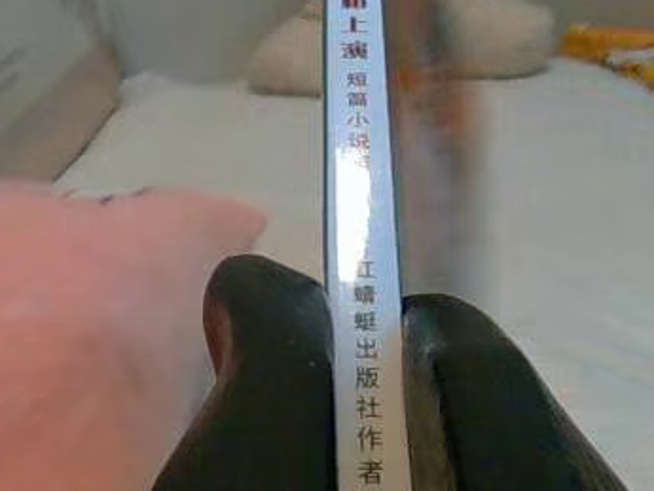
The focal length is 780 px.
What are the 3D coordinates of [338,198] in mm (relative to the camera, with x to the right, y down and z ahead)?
(1, -6, 98)

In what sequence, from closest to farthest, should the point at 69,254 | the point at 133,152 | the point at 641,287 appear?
the point at 69,254 < the point at 641,287 < the point at 133,152

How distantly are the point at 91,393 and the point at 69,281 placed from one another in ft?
0.232

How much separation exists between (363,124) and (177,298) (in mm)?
287

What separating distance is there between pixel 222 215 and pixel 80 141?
1.921 feet

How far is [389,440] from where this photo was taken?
0.261ft

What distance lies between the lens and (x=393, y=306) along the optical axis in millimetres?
89

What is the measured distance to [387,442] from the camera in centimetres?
7.9

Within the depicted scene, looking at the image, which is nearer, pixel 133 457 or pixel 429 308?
pixel 429 308

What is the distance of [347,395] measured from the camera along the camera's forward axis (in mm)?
83

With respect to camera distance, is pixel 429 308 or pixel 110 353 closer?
pixel 429 308

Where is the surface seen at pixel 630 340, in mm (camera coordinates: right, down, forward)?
(202, 63, 523)

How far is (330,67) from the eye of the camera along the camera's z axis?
0.355 ft

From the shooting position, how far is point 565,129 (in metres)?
0.951

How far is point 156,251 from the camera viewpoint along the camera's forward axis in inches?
15.29

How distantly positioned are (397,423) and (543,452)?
0.72 inches

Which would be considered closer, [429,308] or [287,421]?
[287,421]

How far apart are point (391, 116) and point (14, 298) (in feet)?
0.832

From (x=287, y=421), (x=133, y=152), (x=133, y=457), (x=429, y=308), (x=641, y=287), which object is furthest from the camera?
(x=133, y=152)

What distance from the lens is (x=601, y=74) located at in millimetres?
1197

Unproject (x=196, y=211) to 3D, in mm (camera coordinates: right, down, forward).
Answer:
(-77, -20, 451)

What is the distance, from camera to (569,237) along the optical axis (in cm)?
67.2

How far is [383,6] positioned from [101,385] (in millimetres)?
217
